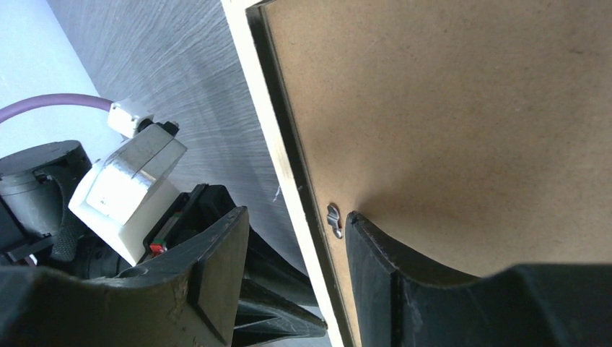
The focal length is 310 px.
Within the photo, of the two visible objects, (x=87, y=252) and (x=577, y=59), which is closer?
(x=577, y=59)

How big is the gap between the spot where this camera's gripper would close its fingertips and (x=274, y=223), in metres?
0.11

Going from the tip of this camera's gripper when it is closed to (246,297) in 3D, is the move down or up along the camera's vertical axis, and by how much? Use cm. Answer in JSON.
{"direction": "down", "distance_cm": 5.9}

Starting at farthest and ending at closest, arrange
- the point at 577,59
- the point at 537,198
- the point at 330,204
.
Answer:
the point at 330,204 → the point at 537,198 → the point at 577,59

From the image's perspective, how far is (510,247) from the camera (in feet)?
0.34

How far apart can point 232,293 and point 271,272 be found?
113 mm

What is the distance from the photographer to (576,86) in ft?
0.24

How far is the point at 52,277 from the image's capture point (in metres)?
0.04

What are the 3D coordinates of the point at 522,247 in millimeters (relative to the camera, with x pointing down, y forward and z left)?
(23, 102, -73)

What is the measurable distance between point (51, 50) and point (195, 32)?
19.98 inches

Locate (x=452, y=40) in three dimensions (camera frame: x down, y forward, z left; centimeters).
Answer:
(-3.9, 8.8, -4.3)

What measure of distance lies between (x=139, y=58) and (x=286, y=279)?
24.6 cm

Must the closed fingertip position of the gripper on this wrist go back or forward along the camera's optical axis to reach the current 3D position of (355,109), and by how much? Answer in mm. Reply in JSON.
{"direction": "back", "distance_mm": 23}

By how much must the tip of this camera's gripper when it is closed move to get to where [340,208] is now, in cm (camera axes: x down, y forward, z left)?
(-0.2, 1.5, -2.3)

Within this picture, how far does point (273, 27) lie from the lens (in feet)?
0.45

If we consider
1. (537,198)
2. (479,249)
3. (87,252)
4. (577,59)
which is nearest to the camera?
(577,59)

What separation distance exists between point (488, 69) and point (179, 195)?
194 millimetres

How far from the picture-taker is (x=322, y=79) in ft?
0.43

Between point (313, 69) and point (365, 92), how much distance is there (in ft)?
0.09

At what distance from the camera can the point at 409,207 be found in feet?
0.42

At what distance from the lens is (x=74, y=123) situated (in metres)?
0.56

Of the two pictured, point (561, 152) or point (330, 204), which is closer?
point (561, 152)

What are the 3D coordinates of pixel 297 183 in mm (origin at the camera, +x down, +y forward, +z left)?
(3, 170, 2)

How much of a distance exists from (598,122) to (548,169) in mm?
16

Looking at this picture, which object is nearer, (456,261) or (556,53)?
(556,53)

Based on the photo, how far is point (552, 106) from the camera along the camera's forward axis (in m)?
0.08

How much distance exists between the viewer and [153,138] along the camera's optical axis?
0.17 meters
